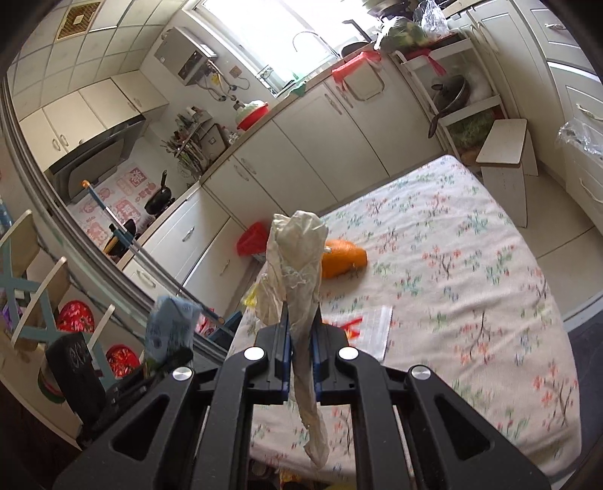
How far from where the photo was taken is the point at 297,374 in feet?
0.31

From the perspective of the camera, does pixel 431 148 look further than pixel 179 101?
No

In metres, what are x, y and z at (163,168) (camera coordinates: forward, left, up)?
(1.845, 1.334, 0.810)

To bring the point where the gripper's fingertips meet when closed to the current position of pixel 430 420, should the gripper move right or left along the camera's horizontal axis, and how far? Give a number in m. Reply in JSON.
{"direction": "right", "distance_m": 0.034}

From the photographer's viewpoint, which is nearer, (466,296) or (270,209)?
(466,296)

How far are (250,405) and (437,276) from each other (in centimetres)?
25.4

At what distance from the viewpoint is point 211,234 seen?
1.51 m

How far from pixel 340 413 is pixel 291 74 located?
1942 millimetres

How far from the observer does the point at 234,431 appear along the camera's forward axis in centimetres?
4.3

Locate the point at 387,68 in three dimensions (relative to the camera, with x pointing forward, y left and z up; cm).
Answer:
(81.0, -42.6, 90.8)

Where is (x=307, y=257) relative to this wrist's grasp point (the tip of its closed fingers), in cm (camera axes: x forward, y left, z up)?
(-2.6, -0.2, 3.4)

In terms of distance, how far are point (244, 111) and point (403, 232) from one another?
55.20 inches

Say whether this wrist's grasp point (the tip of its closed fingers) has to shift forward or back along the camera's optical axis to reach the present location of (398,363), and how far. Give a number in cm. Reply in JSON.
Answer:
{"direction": "forward", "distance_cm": 7.1}

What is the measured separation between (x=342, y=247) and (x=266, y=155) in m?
1.16

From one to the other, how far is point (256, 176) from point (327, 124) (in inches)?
22.75

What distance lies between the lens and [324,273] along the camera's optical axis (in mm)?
377

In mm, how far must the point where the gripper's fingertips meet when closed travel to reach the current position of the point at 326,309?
216

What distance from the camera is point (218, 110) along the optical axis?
5.278ft

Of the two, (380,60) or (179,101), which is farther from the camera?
(179,101)

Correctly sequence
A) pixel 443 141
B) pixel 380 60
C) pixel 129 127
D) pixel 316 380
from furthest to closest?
pixel 129 127 > pixel 443 141 > pixel 380 60 > pixel 316 380

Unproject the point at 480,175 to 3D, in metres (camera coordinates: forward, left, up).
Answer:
(0.722, -0.755, 0.325)

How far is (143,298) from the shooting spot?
1.948 feet

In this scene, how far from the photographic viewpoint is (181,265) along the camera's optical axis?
4.102ft

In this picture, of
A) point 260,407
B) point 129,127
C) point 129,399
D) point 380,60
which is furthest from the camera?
point 129,127

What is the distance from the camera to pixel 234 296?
1490 millimetres

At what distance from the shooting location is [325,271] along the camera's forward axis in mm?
375

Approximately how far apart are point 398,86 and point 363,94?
217mm
